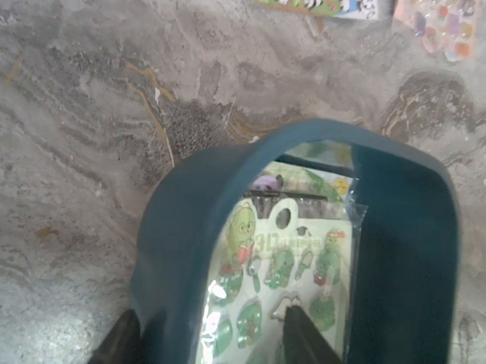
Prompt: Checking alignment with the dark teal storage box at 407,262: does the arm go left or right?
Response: Going by the photo, right.

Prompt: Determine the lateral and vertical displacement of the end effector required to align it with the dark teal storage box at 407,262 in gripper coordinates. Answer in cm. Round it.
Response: Move 11 cm right and 4 cm down.

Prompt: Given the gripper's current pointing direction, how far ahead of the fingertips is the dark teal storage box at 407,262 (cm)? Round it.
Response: Looks like 6 cm.

